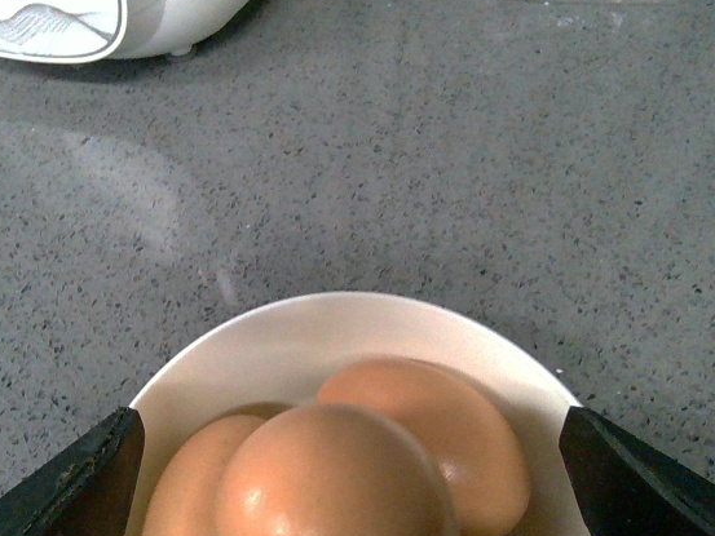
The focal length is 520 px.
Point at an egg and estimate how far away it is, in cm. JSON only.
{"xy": [469, 437], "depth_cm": 11.7}
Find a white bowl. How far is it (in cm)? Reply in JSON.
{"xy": [273, 353], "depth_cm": 13.6}
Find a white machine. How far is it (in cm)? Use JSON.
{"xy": [32, 26], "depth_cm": 24.5}
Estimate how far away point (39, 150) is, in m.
0.255
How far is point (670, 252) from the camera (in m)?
0.188
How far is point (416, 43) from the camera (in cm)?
27.6
